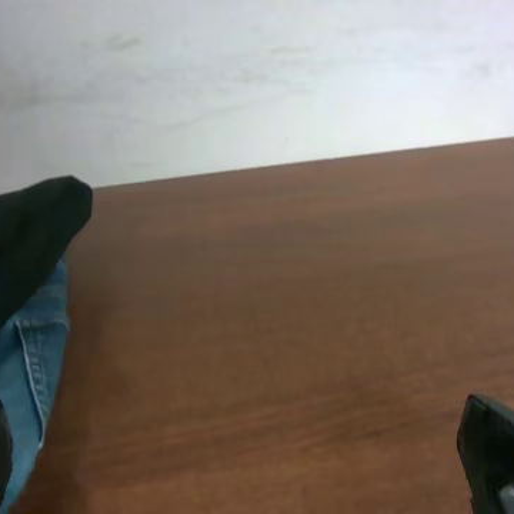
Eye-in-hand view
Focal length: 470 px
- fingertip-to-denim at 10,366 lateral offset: 149 millimetres left
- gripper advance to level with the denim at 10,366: 169 millimetres
